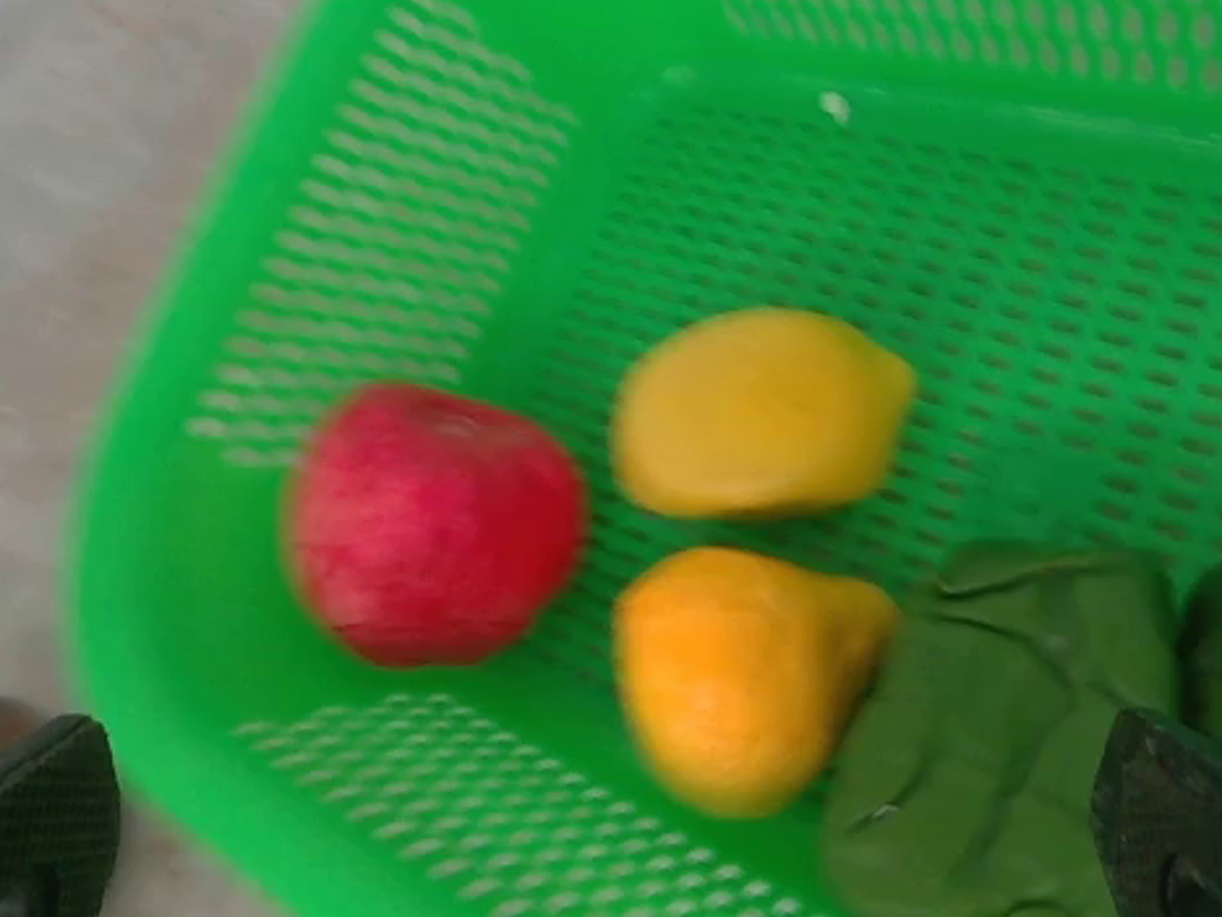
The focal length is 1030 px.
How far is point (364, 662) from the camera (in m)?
0.27
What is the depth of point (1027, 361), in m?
0.25
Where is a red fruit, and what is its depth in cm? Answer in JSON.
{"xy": [434, 518], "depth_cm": 22.8}
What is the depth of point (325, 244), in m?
0.26
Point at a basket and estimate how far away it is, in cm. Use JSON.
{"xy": [993, 66], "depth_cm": 25.2}
